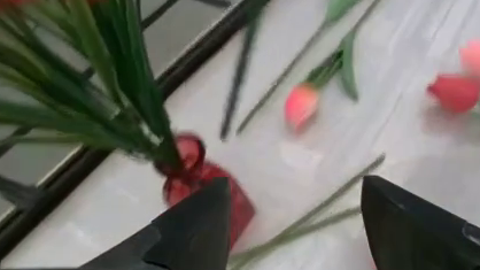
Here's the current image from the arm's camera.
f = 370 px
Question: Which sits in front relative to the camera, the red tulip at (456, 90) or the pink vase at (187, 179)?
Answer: the pink vase

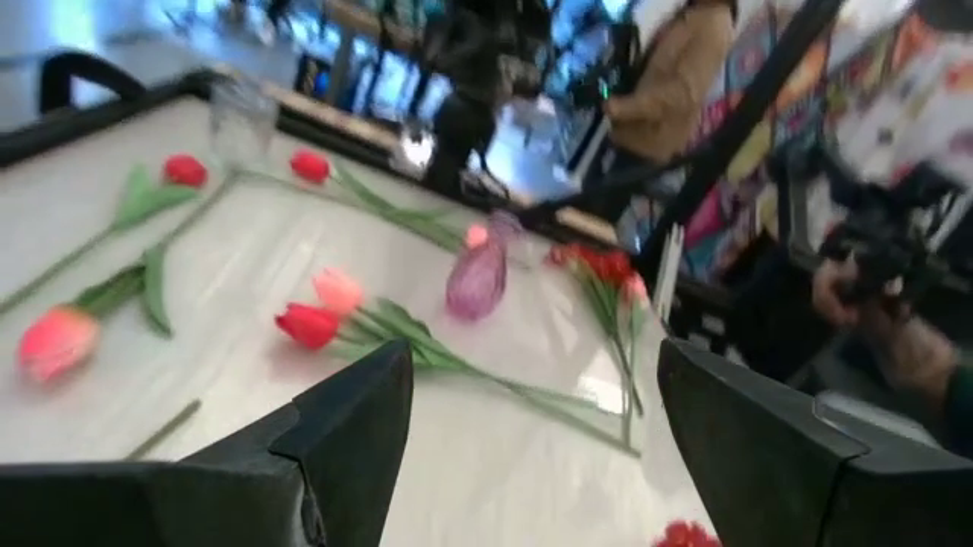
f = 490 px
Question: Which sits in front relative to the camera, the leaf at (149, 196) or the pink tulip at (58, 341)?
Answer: the pink tulip

